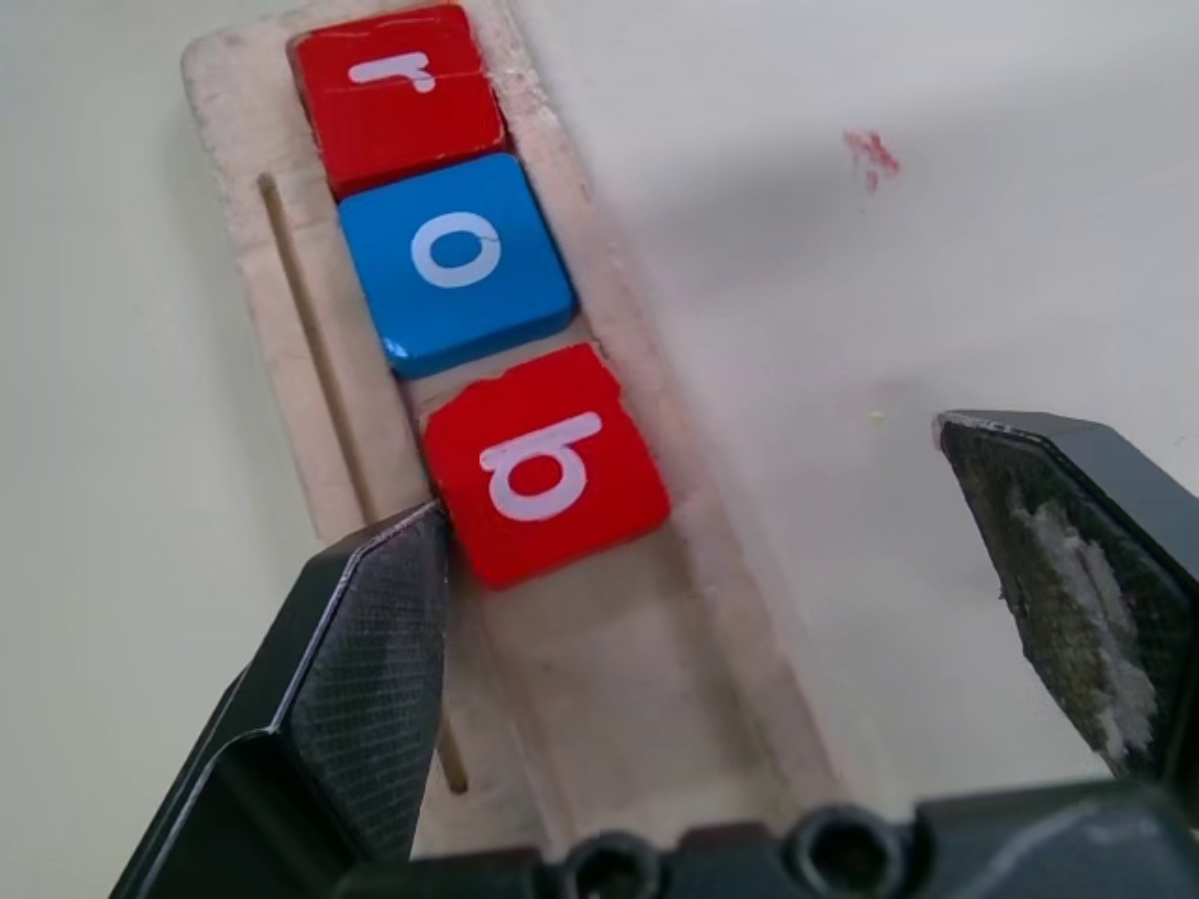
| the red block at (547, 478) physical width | 3.0 cm |
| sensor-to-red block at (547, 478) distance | 10.8 cm |
